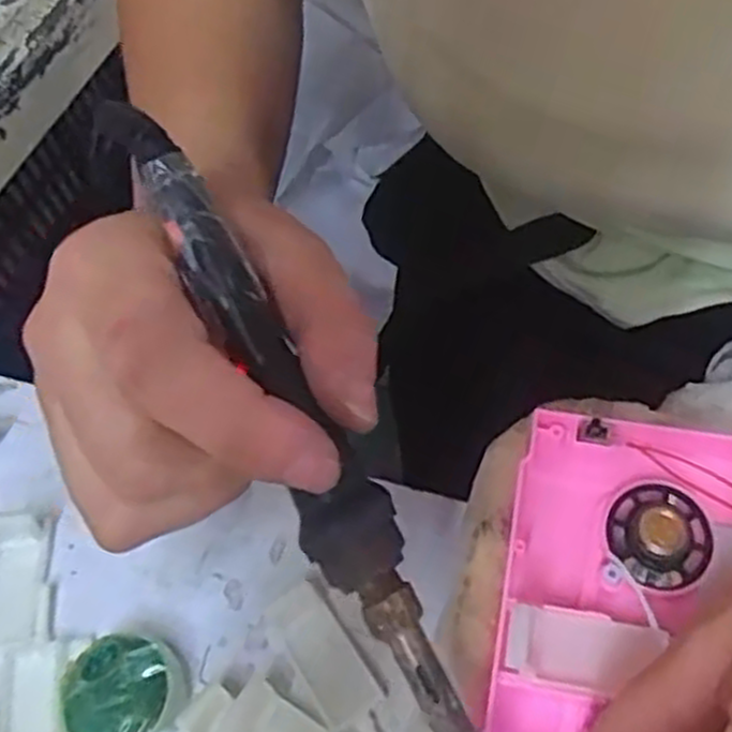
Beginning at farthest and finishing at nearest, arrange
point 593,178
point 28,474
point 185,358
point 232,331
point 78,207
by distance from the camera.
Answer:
point 78,207 > point 28,474 > point 593,178 > point 232,331 > point 185,358

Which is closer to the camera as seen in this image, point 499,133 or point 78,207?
point 499,133

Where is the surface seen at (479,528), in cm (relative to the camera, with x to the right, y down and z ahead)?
(3.3, 4.4, 23.6)

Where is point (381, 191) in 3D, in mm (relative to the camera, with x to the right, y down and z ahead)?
(10, -110, 497)

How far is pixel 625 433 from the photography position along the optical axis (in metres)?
0.240

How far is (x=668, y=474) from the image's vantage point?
23.7 cm

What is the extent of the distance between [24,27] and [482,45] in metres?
0.304

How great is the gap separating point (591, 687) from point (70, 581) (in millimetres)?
173

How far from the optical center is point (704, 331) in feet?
1.171

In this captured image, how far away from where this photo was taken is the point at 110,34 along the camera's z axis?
485mm

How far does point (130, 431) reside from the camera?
0.189 metres

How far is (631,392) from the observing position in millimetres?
366

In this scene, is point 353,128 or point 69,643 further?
point 353,128

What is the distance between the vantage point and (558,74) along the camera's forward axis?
234 millimetres

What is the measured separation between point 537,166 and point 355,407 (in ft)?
0.379

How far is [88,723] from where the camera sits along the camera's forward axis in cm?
25.4

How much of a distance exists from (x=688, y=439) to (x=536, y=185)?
0.097m

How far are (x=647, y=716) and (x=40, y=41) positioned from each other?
16.83 inches

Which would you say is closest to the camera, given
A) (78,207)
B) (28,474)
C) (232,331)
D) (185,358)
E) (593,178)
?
(185,358)

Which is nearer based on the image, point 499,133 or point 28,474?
point 499,133

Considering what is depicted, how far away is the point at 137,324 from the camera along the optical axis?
183 mm

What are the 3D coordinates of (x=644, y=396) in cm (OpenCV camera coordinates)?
(12.6, 1.2, 36.4)

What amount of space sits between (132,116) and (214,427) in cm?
8.7
